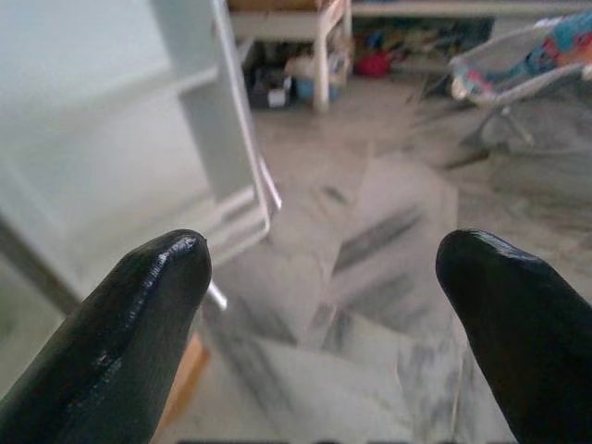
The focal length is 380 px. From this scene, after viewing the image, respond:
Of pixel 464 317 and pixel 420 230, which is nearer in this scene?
pixel 464 317

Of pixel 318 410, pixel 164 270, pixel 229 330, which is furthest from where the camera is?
pixel 229 330

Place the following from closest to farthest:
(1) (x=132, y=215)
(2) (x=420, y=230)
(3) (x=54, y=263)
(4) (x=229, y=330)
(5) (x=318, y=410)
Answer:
(3) (x=54, y=263), (1) (x=132, y=215), (5) (x=318, y=410), (4) (x=229, y=330), (2) (x=420, y=230)

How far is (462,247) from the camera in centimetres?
9.3

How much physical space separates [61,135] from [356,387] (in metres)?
0.731

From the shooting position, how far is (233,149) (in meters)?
0.642

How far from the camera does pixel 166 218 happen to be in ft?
2.294

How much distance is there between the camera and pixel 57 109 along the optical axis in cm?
49.2

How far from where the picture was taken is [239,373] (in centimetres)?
87.1

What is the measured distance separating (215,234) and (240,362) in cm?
36.9

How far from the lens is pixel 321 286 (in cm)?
100.8

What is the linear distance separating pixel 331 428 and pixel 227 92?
685 mm

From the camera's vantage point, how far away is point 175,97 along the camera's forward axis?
1.909 ft

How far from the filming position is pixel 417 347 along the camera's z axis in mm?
868

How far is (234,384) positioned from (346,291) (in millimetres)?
355

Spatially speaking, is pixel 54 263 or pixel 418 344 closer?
pixel 54 263

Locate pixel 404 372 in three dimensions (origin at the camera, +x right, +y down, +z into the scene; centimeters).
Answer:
(23.8, 33.8, 83.7)

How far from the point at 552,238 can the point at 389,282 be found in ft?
1.549

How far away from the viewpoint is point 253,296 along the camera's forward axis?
3.295 ft

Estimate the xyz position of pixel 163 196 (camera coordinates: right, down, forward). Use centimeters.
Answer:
(-24.1, -4.4, 67.1)

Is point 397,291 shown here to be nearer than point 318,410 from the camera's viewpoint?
No

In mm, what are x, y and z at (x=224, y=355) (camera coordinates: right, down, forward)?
(-177, 323, 901)

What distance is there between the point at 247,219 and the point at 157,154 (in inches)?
7.76
